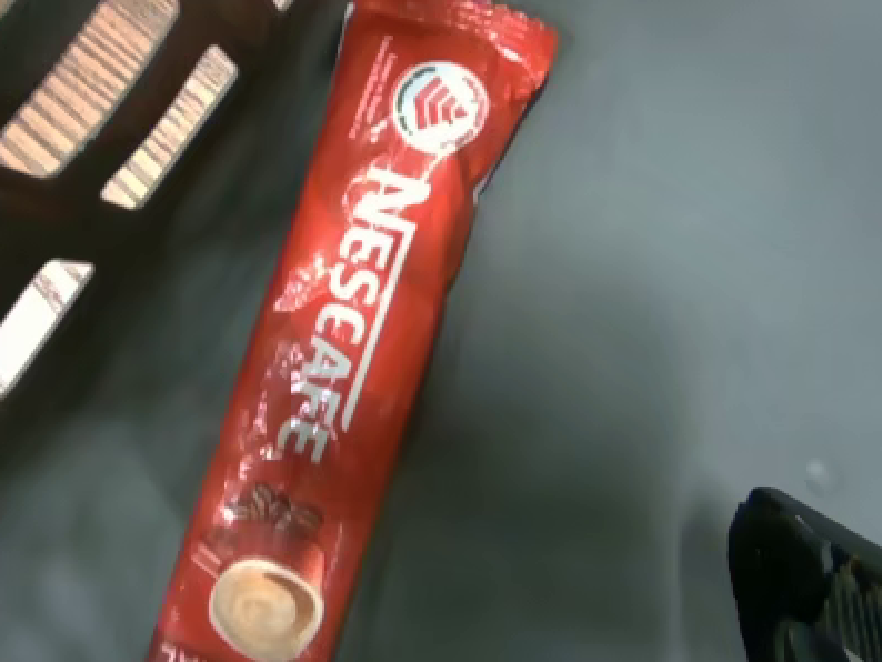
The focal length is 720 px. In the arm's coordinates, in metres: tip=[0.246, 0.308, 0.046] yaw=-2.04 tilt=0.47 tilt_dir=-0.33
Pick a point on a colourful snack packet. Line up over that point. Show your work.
Colourful snack packet: at (443, 65)
Spot straight below the gripper: (366, 498)
Offset right in the image ≈ 0.011 m
Offset up in the image ≈ 0.066 m
Image right, in the arm's axes = (cos(yaw), sin(yaw)) = (cos(-2.04), sin(-2.04)) = (-0.452, -0.892)
Image up, in the arm's axes = (-sin(yaw), cos(yaw)) = (0.892, -0.452)
Move = offset right × image right + offset up × image up = 0.011 × (-0.452, -0.892) + 0.066 × (0.892, -0.452) = (0.054, -0.040) m
New position = tip + move = (0.246, 0.308) + (0.054, -0.040) = (0.300, 0.268) m
Distance to move = √(0.054² + (-0.040)²) = 0.067 m
Lined up to begin with (within 0.02 m)? 0.067 ≥ 0.02, so no
